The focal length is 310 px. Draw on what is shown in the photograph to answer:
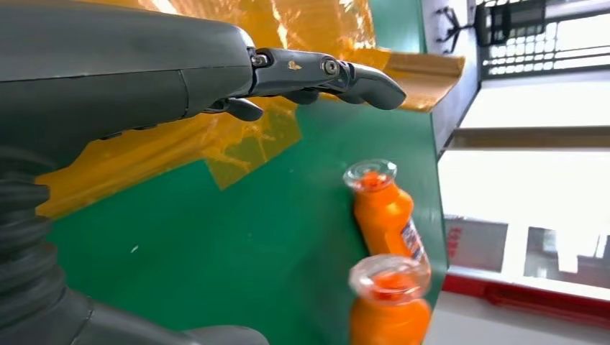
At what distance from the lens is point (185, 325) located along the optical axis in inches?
7.91

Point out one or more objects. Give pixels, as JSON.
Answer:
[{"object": "green desk", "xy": [238, 258]}]

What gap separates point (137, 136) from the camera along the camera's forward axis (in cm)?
17.5
